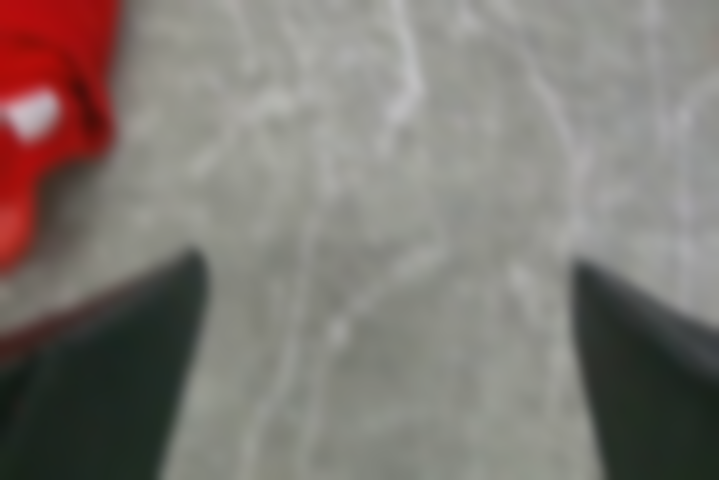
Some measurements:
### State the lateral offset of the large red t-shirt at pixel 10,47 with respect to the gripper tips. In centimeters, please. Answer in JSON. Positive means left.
{"left_cm": 17.9}

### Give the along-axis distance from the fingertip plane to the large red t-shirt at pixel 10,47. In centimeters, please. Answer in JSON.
{"estimate_cm": 15.0}

